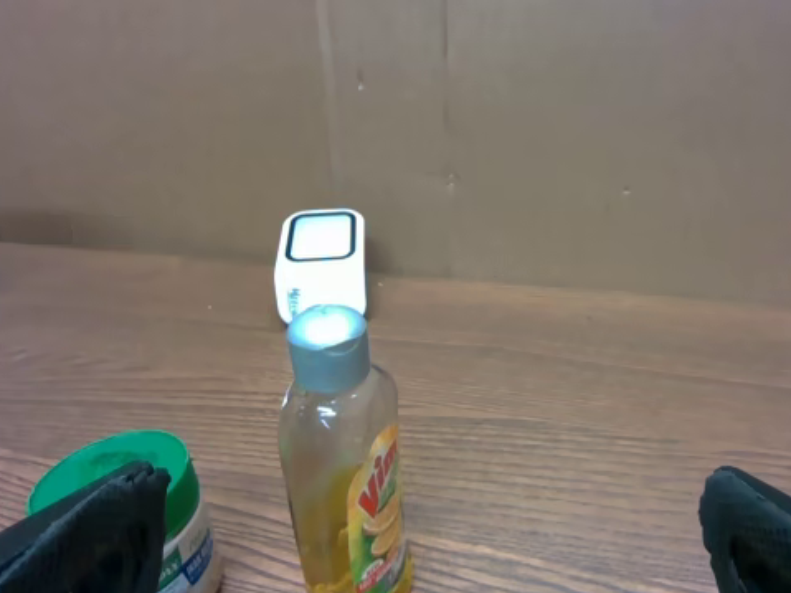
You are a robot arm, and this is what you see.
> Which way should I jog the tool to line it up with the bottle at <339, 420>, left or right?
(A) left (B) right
A
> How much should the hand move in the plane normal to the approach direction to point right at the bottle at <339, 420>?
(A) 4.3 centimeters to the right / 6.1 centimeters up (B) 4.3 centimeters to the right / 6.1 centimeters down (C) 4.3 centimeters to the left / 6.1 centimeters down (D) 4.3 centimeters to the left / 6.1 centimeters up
C
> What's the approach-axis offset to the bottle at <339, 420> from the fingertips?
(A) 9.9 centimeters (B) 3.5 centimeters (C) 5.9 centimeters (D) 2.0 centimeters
A
